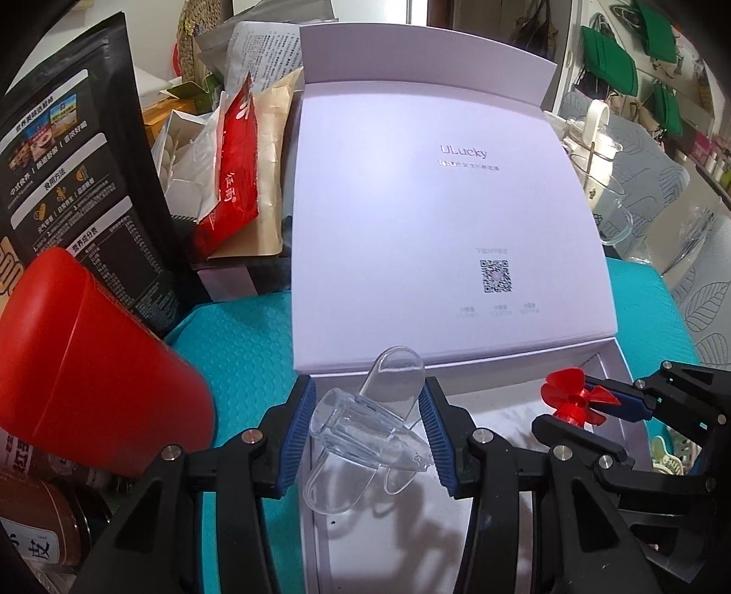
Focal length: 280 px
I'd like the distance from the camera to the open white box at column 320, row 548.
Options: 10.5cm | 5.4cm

10.5cm

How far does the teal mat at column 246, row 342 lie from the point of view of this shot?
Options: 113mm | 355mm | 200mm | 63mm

200mm

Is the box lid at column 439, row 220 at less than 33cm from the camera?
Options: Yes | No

Yes

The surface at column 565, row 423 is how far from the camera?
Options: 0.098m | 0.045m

0.098m

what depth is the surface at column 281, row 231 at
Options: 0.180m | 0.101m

0.180m

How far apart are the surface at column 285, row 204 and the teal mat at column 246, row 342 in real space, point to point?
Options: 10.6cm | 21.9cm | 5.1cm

10.6cm

